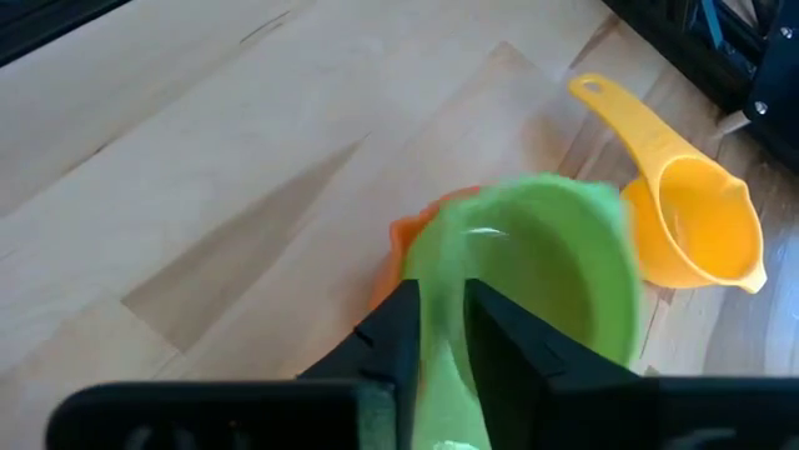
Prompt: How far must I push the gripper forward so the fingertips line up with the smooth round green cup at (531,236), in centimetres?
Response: Roughly 3.5 cm ahead of the tips.

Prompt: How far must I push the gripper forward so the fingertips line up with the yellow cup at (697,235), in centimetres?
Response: Roughly 12.4 cm ahead of the tips.

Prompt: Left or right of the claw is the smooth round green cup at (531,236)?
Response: I'm going with right.

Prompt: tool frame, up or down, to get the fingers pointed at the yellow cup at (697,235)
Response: Shift down.

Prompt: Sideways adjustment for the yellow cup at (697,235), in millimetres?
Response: 160 mm to the right, approximately.

